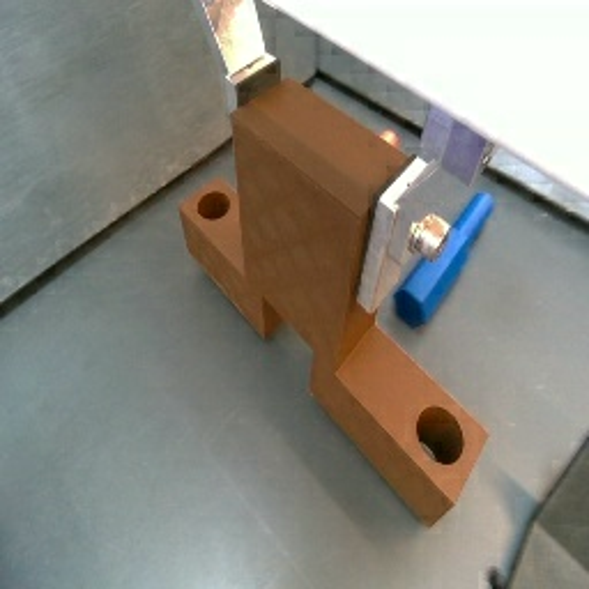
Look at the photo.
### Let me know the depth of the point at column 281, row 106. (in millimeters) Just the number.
144

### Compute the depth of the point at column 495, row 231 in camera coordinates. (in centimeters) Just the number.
25.8

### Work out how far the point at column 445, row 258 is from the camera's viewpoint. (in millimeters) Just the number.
218

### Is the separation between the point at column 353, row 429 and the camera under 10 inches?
Yes.

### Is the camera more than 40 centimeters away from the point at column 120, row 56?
No.

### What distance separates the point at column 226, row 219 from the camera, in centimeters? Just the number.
22.1

